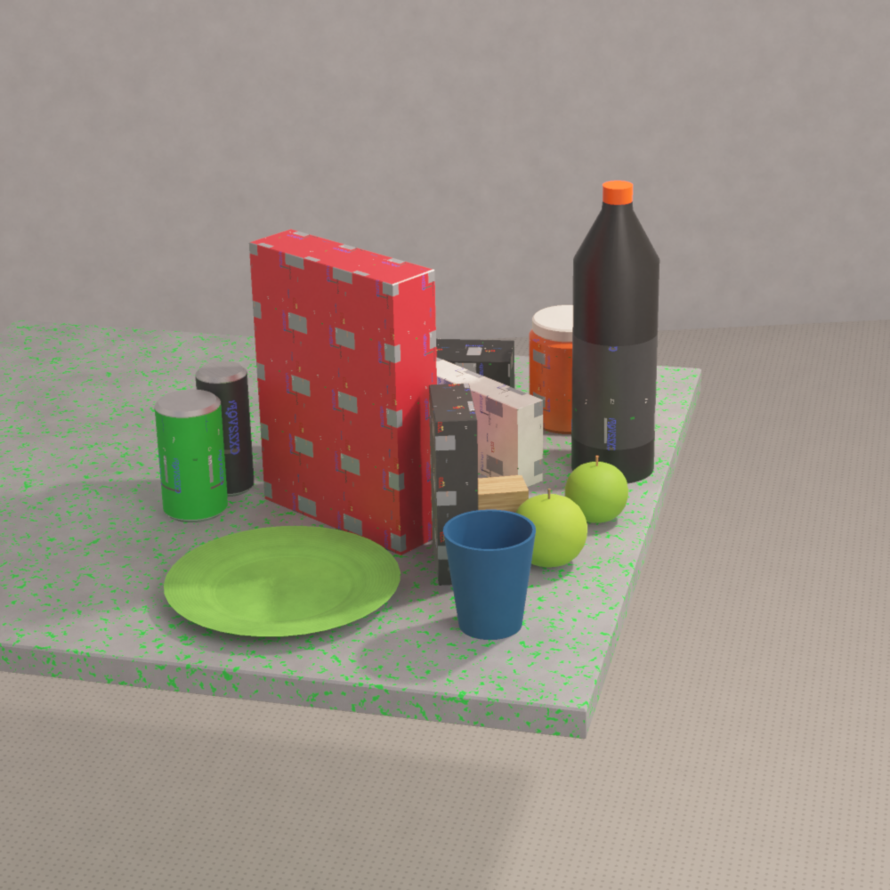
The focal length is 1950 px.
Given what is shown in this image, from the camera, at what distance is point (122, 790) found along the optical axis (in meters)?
2.86

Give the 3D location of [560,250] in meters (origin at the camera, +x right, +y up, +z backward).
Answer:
(0.264, 0.446, -4.463)

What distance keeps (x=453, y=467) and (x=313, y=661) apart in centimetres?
22.3

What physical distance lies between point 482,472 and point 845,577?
1.53 meters

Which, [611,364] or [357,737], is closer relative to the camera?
[611,364]

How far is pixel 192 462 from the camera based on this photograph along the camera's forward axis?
6.367 feet

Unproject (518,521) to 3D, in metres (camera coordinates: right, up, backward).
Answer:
(0.066, -0.069, -1.755)

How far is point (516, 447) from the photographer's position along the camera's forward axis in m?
2.01

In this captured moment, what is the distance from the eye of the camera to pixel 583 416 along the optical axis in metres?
2.02

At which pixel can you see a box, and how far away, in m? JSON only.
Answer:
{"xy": [345, 385], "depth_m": 1.873}

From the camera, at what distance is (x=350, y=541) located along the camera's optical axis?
1897 millimetres

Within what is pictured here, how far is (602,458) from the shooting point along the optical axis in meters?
2.03

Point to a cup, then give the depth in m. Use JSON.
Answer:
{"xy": [489, 570], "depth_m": 1.702}

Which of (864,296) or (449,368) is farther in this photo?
(864,296)

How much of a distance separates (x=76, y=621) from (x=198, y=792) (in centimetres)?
111.7

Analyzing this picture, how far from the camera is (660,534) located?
359.0 centimetres

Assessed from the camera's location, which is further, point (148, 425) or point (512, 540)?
point (148, 425)

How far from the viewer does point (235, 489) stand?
2020 millimetres

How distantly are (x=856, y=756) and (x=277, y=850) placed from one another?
0.87m
